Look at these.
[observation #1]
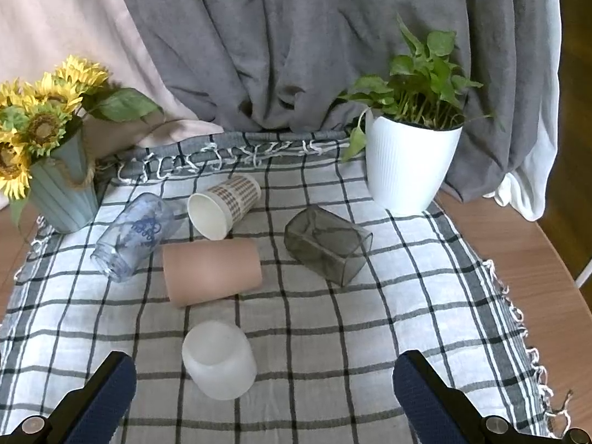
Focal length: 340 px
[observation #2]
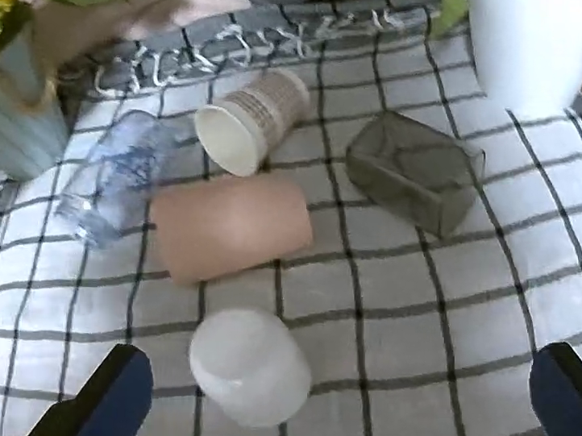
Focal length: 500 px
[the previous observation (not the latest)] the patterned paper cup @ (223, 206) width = 6.0 centimeters.
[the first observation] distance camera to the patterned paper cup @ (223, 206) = 43.2 centimeters.
